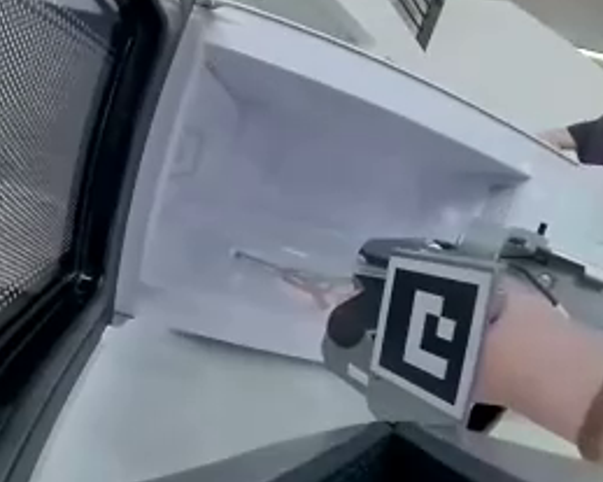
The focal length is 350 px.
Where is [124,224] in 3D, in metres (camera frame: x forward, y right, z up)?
(0.243, -0.122, 0.012)

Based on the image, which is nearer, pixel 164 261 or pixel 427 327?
pixel 427 327

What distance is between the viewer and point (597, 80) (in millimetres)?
2311

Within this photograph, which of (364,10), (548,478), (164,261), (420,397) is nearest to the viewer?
(548,478)

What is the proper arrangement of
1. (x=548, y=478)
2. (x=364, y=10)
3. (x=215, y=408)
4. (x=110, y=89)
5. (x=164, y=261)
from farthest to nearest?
(x=364, y=10) > (x=164, y=261) > (x=215, y=408) > (x=110, y=89) > (x=548, y=478)

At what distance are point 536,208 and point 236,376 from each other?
283mm

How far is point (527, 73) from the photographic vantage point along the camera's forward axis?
2.722 meters

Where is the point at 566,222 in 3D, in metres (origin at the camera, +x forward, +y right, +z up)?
(0.248, 0.227, 0.019)

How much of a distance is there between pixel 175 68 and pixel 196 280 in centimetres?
15.6

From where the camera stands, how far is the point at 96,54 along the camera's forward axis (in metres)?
0.166

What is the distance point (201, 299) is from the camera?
0.282 meters

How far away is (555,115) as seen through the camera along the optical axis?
2.546 metres

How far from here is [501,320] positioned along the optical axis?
130 millimetres

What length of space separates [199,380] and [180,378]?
13 millimetres

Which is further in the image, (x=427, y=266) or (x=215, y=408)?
(x=215, y=408)

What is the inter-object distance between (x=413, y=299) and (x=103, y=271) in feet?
0.630

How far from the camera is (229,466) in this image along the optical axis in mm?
78

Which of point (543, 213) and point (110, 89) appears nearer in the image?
point (110, 89)

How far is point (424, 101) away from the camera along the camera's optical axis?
0.237 meters

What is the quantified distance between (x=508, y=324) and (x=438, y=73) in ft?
13.159

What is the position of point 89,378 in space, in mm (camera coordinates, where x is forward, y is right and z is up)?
(211, -138, -84)

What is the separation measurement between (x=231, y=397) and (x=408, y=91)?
0.250 metres

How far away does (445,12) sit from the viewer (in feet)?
11.224
